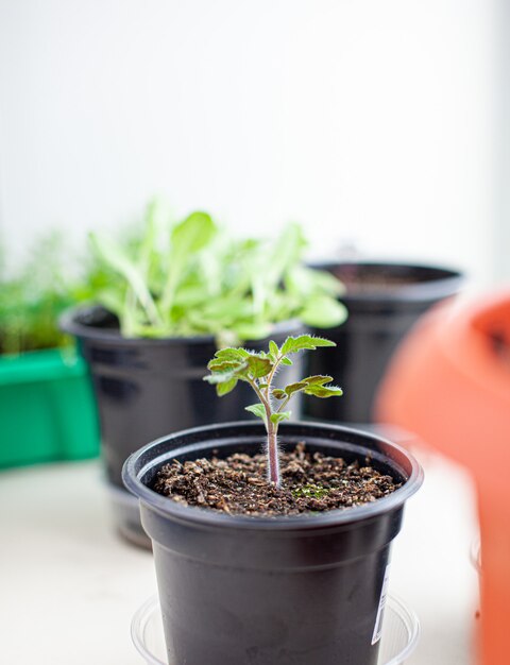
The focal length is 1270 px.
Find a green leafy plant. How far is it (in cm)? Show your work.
Position in the image: (209, 280)
Opposite edges: (97, 270), (341, 291)
Span in pixels = √((341 - 97)² + (291 - 270)²) = 245 px
Physical span ≈ 14.3 cm
Depth = focal length × physical span / span in pixels = 1270 × 14.3 / 245 = 74.1 cm
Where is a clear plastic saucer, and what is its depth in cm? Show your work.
Position in the image: (388, 653)
Opposite edges: (131, 634), (418, 632)
Span in pixels = √((418 - 131)² + (634 - 632)²) = 287 px
Physical span ≈ 12.9 cm
Depth = focal length × physical span / span in pixels = 1270 × 12.9 / 287 = 57.1 cm
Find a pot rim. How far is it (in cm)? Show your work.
Position in the image: (267, 521)
Opposite edges: (124, 482), (422, 482)
Span in pixels = 422 - 124 = 298 px
Physical span ≈ 11.4 cm
Depth = focal length × physical span / span in pixels = 1270 × 11.4 / 298 = 48.6 cm
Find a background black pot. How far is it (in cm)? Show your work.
Position in the image: (154, 392)
Opposite edges: (101, 422), (299, 322)
Span in pixels = √((299 - 101)² + (422 - 322)²) = 222 px
Physical span ≈ 12.1 cm
Depth = focal length × physical span / span in pixels = 1270 × 12.1 / 222 = 69.2 cm
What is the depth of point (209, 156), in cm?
94.9
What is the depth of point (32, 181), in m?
0.885
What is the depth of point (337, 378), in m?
0.833
